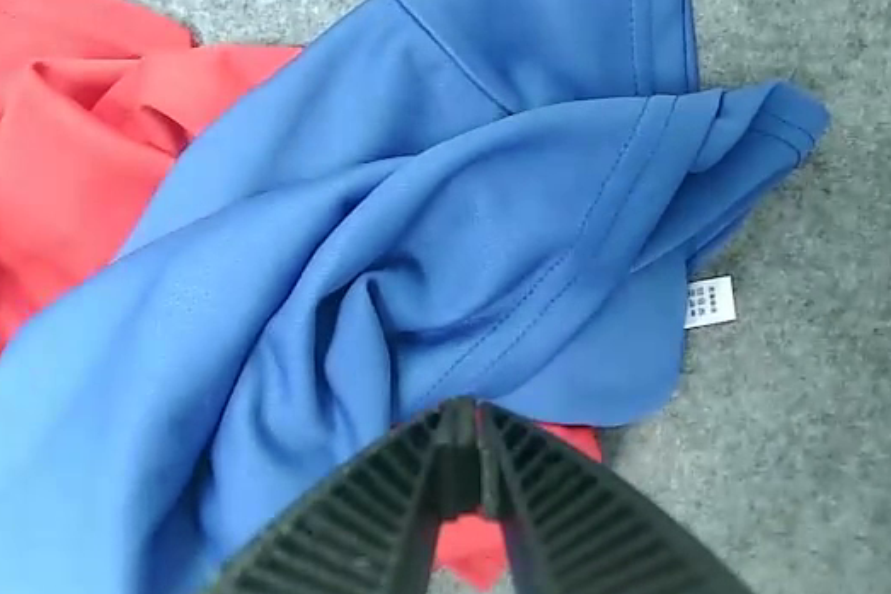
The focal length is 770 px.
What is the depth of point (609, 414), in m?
0.225
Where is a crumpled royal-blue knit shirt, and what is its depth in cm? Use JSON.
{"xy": [399, 217], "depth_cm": 19.7}
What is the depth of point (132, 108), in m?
0.221
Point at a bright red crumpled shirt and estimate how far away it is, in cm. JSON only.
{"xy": [62, 148], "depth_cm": 22.2}
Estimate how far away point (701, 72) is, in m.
0.243
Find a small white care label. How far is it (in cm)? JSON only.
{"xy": [711, 300], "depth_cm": 23.5}
